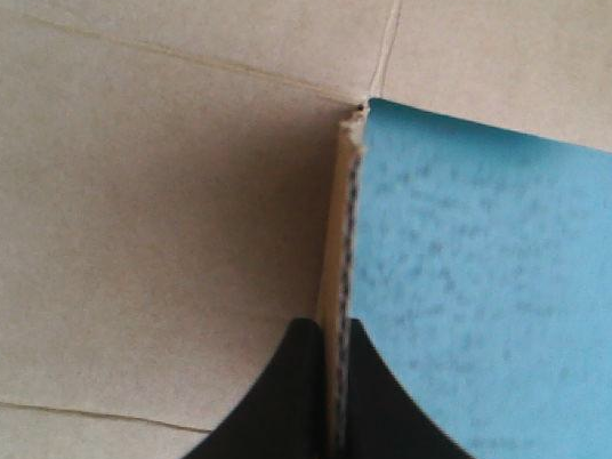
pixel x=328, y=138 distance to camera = 17.1 cm
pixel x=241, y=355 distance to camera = 17.5 cm
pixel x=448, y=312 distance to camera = 19.0 cm
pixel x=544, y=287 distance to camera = 19.7 cm
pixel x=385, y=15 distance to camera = 16.9 cm
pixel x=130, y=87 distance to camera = 15.5 cm
